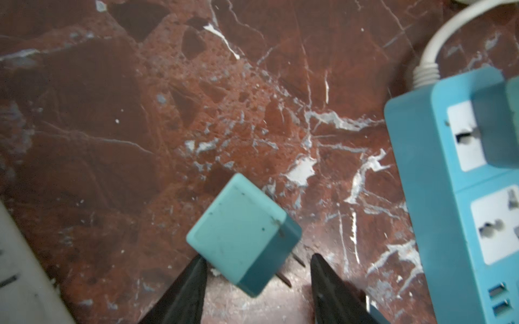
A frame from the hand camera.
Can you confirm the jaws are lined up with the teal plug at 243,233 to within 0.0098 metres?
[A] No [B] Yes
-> A
